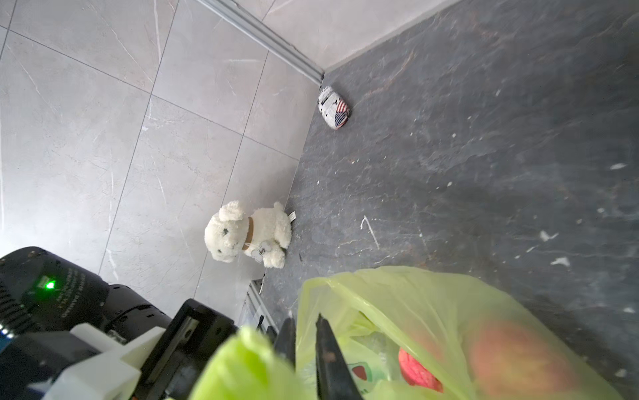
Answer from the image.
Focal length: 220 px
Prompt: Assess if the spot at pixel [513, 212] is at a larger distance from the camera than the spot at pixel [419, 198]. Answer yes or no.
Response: No

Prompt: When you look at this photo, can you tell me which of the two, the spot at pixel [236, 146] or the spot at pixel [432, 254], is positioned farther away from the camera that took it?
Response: spot at pixel [236, 146]

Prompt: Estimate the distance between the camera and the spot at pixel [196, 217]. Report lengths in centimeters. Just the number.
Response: 69.1

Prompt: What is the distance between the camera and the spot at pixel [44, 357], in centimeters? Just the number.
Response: 8.9

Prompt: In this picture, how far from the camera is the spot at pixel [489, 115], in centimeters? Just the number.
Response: 29.4

